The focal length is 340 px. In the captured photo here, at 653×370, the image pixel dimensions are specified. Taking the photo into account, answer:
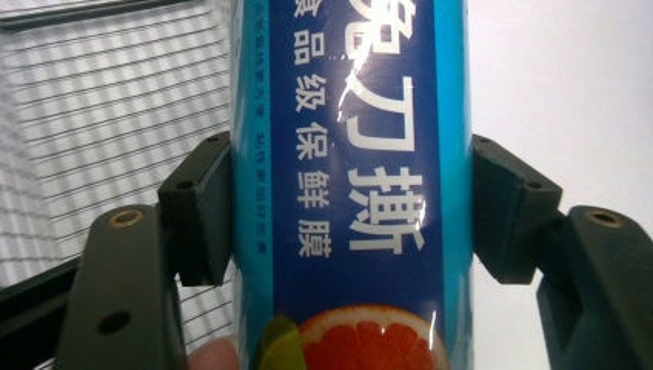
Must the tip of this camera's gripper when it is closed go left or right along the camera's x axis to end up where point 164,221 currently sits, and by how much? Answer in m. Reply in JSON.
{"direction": "left", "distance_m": 0.042}

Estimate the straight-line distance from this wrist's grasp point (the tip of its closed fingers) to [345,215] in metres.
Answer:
0.039

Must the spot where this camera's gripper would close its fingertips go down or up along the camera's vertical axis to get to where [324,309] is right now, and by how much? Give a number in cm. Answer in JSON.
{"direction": "down", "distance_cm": 3.1}

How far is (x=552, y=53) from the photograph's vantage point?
325 mm

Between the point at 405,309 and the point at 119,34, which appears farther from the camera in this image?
the point at 119,34

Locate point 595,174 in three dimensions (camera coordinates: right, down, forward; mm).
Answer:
(249, -10, 308)

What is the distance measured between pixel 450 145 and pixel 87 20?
0.377 metres

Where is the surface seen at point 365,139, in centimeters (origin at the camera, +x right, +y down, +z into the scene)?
(0.8, -1.0, 7.1)

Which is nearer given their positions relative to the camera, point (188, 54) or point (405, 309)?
point (405, 309)

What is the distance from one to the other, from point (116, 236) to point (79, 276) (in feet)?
0.036

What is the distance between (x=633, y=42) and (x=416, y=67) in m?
0.441

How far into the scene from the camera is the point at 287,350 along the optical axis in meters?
0.071

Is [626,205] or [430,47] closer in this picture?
[430,47]

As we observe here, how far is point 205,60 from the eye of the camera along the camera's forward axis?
336 millimetres

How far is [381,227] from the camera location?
7.1 centimetres

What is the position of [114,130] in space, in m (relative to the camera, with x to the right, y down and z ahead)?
(-0.195, -0.051, 0.306)

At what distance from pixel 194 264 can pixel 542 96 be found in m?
0.344

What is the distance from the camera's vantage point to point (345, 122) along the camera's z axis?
2.79 inches

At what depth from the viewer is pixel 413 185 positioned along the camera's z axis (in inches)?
2.84

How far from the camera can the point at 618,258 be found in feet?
0.204

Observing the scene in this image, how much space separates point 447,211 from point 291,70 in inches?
1.84

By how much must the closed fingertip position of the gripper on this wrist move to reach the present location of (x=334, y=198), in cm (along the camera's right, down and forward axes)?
(-0.3, 0.7, -3.7)

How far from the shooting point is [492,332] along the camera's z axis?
0.253 meters

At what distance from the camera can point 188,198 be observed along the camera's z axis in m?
0.074
